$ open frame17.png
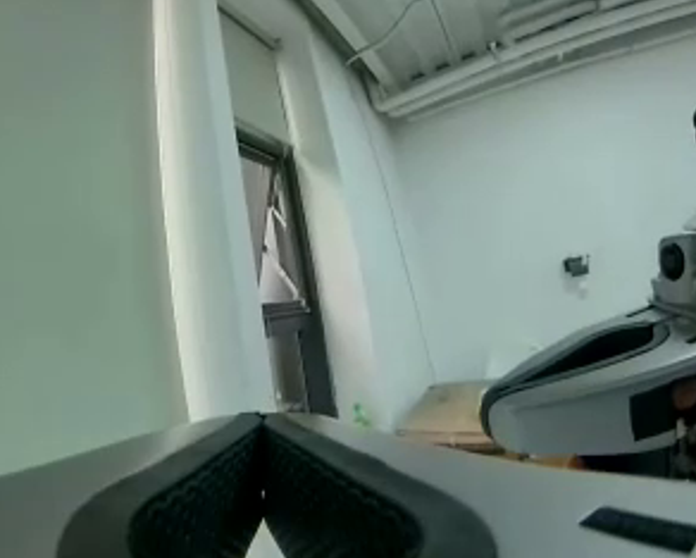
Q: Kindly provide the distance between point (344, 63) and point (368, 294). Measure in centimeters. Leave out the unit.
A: 159
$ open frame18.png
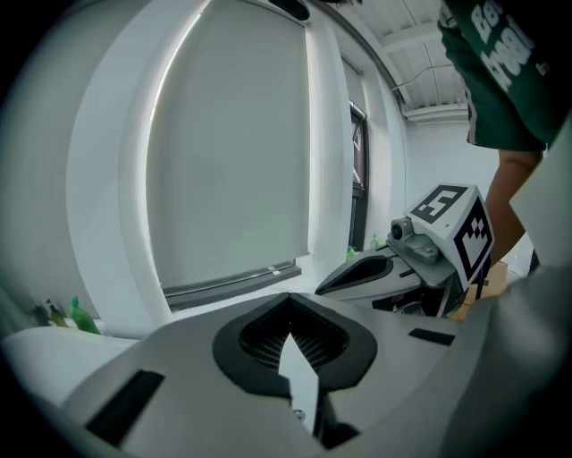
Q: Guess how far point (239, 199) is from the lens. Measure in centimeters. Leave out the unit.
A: 54
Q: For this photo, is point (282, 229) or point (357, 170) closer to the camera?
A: point (282, 229)
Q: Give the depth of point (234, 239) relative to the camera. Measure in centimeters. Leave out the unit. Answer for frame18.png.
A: 56
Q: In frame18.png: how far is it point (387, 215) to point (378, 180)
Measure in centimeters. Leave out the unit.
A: 34
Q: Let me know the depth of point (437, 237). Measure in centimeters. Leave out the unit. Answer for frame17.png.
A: 277
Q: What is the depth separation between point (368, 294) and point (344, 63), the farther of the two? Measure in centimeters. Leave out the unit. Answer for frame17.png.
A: 55
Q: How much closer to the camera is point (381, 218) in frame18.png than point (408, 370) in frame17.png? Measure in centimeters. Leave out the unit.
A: 79
